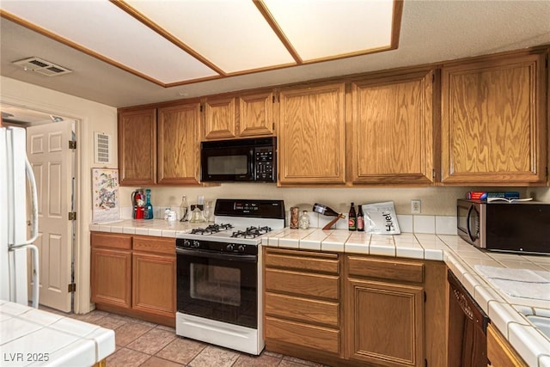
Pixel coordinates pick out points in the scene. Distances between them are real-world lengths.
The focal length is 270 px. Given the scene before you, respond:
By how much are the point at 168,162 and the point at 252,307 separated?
5.48 feet

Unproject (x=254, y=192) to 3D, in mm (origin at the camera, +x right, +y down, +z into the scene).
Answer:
(-205, 87, 2752)

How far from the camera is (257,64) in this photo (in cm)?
195

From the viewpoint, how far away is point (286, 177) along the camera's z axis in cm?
232

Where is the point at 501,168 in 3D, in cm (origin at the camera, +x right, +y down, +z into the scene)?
(147, -10, 177)

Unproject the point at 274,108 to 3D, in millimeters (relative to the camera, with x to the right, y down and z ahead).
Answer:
(-4, -653, 2371)

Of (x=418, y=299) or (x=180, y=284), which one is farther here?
(x=180, y=284)

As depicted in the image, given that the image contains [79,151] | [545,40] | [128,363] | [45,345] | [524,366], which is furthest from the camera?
[79,151]

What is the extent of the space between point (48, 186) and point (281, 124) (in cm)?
259

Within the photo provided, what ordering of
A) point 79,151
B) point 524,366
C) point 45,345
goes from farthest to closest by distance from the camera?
point 79,151
point 524,366
point 45,345

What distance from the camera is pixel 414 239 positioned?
6.51 feet

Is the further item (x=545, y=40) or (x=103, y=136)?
(x=103, y=136)

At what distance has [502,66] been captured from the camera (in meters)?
1.76

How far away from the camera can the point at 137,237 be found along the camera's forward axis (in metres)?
2.54

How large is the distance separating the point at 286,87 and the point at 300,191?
940mm

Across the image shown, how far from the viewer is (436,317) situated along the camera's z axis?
1.68 m

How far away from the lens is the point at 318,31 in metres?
1.52

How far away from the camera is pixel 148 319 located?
2.60m

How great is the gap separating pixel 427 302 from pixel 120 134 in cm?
330

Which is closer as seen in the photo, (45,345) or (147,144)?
(45,345)

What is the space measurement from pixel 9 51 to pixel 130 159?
1418 mm

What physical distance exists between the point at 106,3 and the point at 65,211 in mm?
2303

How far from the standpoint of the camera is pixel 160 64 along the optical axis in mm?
1933
